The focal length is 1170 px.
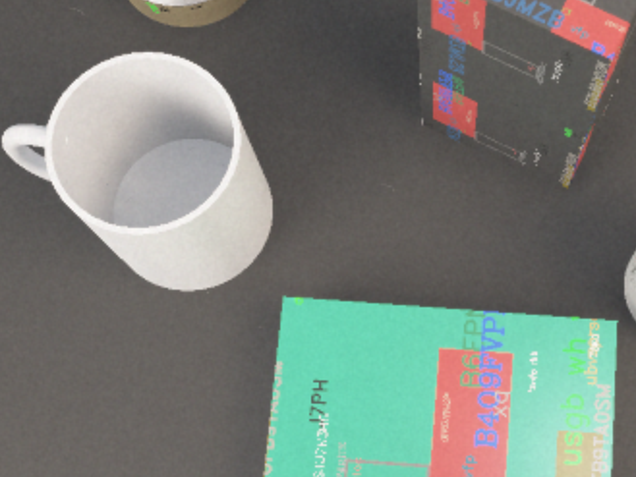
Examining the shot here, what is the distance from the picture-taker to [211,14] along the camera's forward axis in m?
0.690

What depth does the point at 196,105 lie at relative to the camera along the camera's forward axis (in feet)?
2.062

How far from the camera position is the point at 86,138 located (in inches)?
24.16

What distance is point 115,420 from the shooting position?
0.646 meters

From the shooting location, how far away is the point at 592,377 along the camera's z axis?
23.34 inches

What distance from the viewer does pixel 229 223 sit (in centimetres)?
59.1

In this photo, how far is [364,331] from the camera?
61.1 cm

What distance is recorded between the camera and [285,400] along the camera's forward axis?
1.987 ft

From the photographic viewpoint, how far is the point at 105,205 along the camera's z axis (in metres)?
0.658
